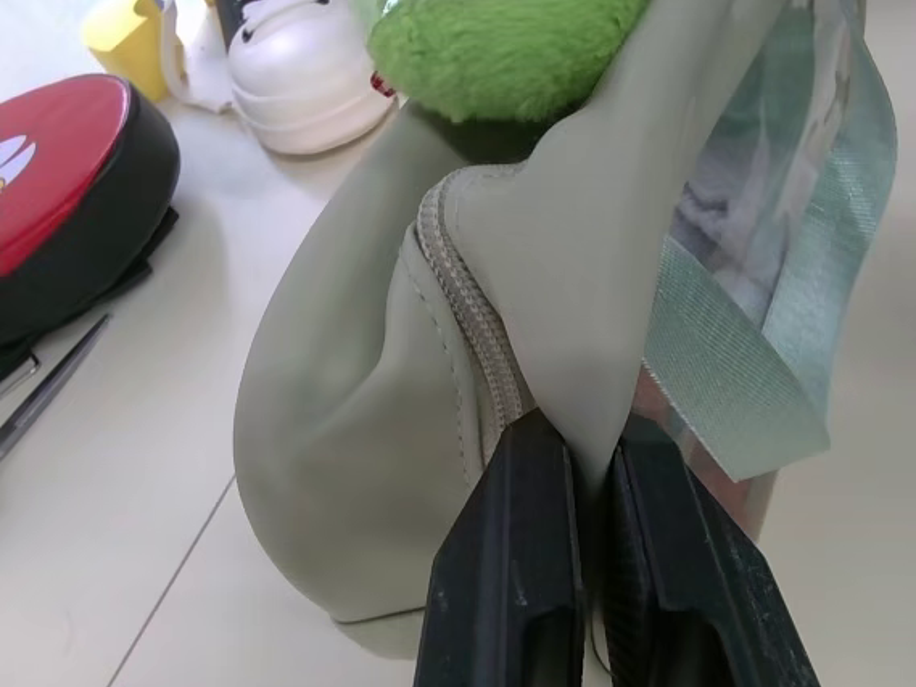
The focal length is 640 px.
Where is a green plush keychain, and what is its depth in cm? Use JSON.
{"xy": [477, 57], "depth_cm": 10.5}
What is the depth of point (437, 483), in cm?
10.9
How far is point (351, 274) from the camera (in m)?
0.111
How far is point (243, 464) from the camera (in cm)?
11.2
